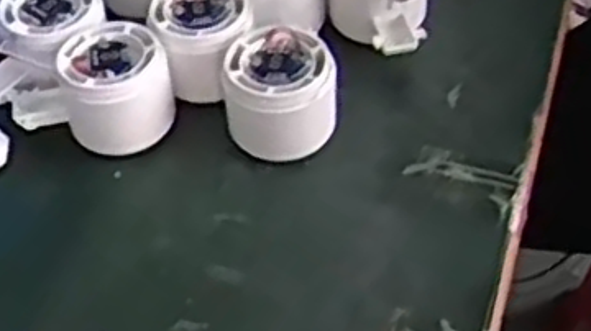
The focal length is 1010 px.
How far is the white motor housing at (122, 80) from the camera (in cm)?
55.2
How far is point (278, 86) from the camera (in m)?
0.518
